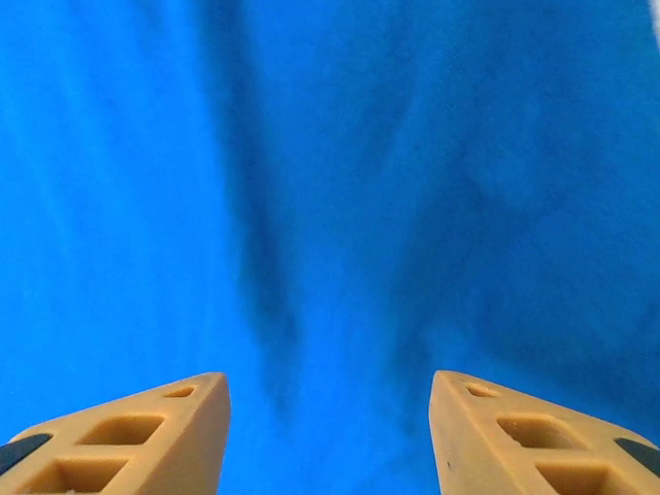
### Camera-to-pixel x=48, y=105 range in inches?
7.4 in

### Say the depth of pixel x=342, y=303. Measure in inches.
5.1 in

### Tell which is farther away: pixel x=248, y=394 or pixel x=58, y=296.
Pixel x=58, y=296

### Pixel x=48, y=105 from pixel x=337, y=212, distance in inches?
6.2 in

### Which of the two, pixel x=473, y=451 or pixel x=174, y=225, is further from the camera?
Pixel x=174, y=225

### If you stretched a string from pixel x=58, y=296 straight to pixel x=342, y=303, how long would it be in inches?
6.3 in

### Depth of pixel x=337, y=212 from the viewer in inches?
5.0 in

